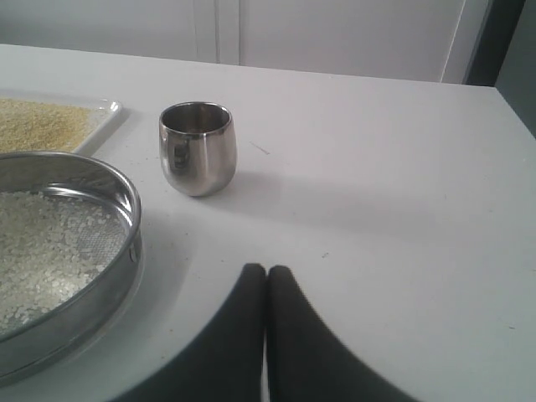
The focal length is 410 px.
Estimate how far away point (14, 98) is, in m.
0.603
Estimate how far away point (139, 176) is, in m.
0.462
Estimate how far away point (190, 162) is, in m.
0.392
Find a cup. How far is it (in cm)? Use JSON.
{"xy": [198, 150], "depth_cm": 38.3}
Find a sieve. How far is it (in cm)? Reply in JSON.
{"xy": [110, 277], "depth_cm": 28.8}
